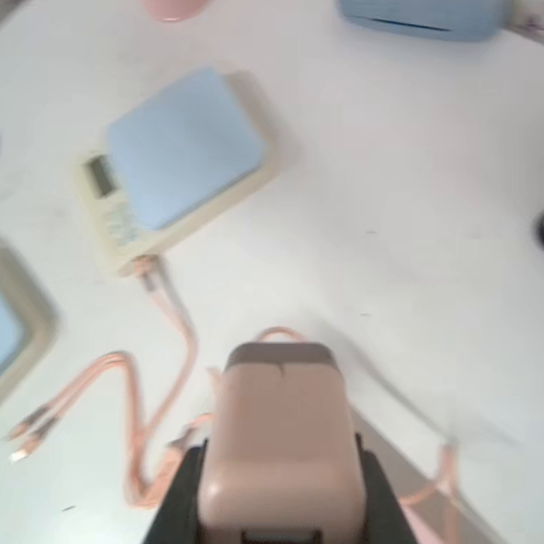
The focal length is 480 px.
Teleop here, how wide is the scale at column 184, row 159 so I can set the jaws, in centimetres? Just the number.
17.3
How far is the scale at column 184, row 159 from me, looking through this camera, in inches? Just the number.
16.8
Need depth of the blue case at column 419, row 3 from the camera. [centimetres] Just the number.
44.6
